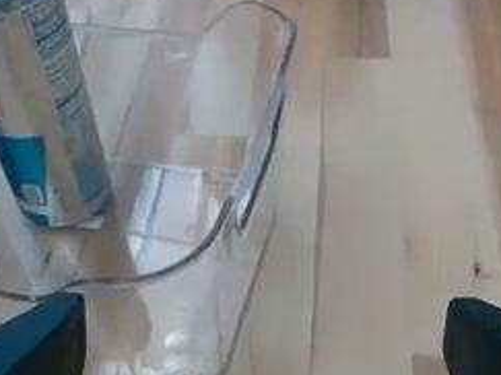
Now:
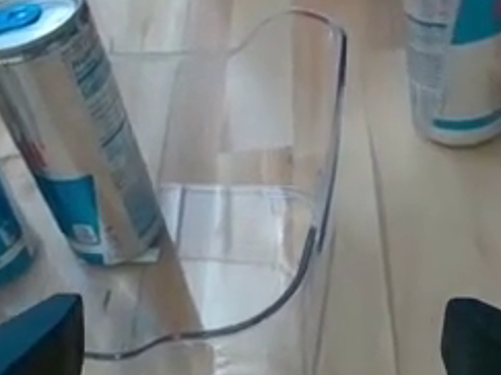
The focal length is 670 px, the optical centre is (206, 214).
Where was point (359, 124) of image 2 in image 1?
[313, 123]
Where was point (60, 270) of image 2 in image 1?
[10, 232]
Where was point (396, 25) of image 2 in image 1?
[364, 37]
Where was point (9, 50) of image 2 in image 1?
out of view
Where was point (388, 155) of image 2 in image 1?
[336, 154]
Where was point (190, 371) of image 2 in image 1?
[116, 335]
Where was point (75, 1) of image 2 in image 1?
out of view
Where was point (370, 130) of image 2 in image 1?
[322, 130]
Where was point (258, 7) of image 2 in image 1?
[236, 2]
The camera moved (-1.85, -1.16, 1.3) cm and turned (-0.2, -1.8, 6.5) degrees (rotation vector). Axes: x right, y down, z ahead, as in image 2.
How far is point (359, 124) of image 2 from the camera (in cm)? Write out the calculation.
In image 1: (313, 123)
Lens distortion: small
Corrected for the turn = (313, 123) rotated by (0.2, 1.8, -6.5) degrees = (323, 107)
Disparity in x = 323 - 359 = -36 px
Pixels from centre = 323 - 206 = 117 px
Depth = (focal length * move right - pixels from centre * move ahead) / disparity = (670 * (-1.85) - 117 * 1.3) / (-36) = (-1239.5 - 152.1) / (-36) = -1391.6 / (-36) = 38.7 cm
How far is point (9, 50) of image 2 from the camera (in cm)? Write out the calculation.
In image 1: out of view, so can't triangulate
Depth by eye ≈ 25.7 cm
